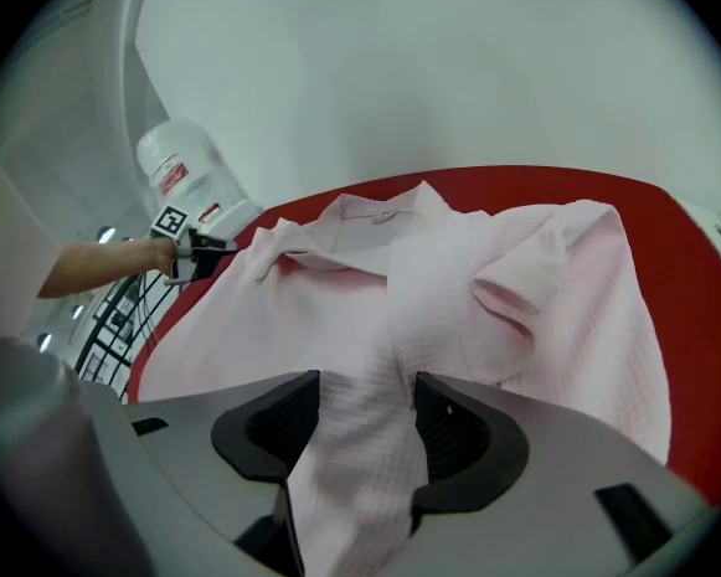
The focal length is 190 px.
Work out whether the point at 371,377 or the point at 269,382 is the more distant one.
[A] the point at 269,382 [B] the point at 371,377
B
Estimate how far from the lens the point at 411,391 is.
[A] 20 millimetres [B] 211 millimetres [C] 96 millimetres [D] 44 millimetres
C
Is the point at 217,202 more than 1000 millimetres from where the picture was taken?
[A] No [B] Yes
A
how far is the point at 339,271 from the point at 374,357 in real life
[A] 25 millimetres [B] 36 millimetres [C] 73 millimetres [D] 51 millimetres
C
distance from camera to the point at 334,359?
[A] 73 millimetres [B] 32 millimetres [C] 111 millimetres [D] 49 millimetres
C
